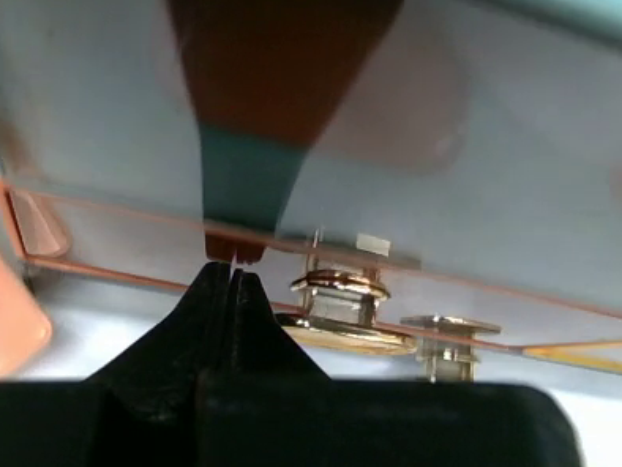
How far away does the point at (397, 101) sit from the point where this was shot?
Approx. 8.1 cm.

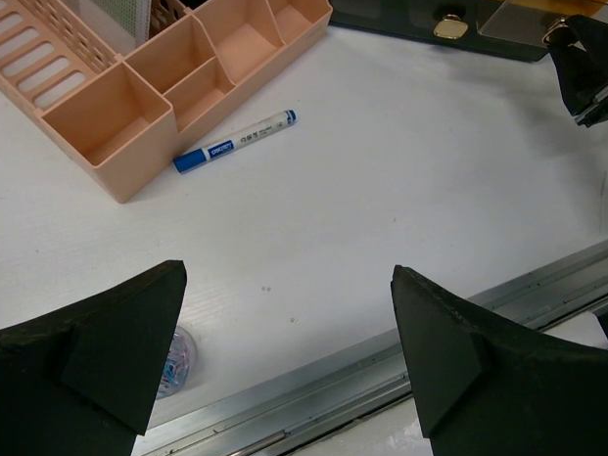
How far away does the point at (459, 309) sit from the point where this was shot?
Approx. 9.6 cm.

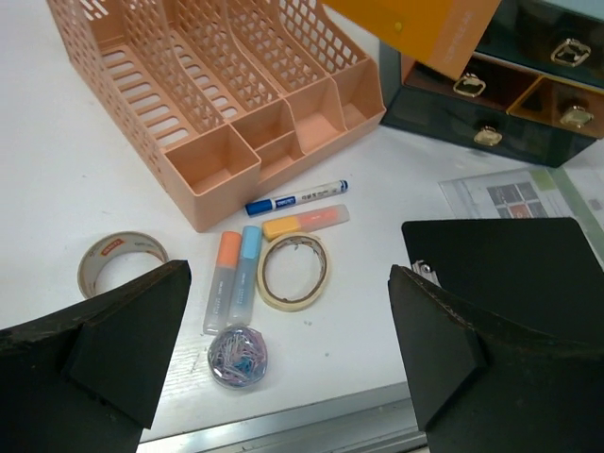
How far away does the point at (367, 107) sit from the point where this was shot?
Approx. 57.0 cm.

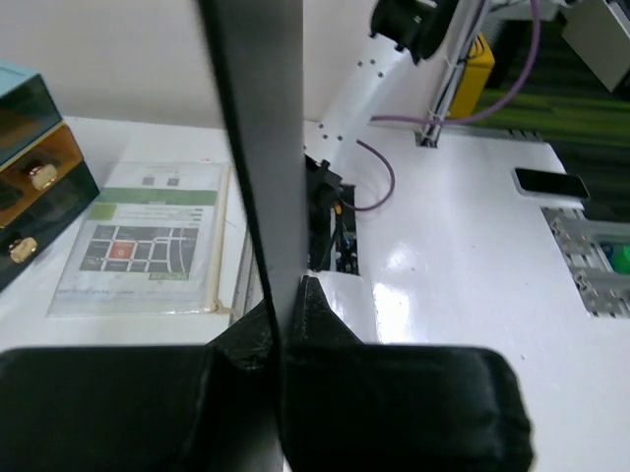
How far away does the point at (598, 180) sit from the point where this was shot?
Approx. 208.0 cm.

